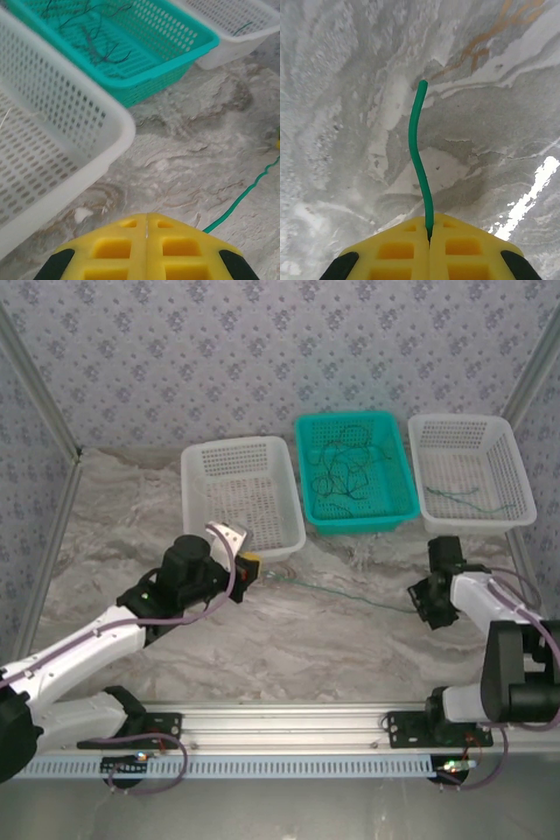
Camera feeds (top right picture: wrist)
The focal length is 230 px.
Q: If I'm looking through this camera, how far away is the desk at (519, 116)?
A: 80 mm
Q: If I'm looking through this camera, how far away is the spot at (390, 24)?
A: 79 mm
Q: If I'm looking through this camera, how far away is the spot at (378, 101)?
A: 90 mm
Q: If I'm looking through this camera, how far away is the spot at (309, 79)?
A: 93 mm
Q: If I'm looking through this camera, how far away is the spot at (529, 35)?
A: 71 mm
